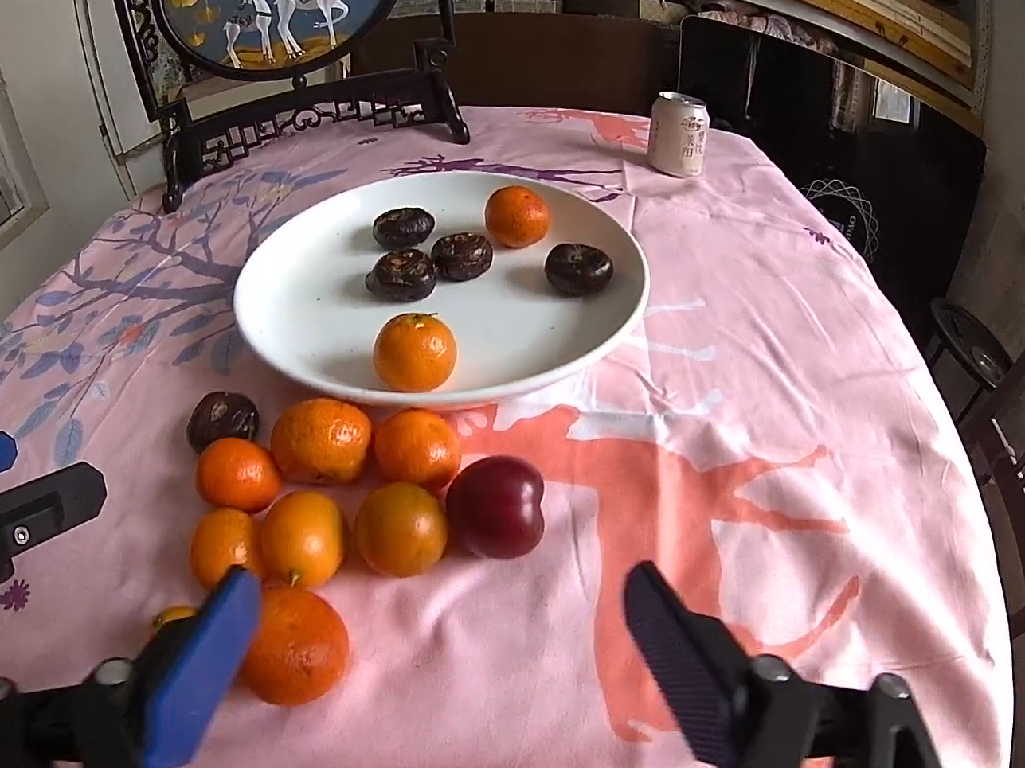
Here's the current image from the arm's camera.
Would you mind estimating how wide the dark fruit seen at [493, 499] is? 0.035 m.
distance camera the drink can 0.383 m.
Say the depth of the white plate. 0.294 m.
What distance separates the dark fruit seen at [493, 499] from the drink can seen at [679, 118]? 0.462 m.
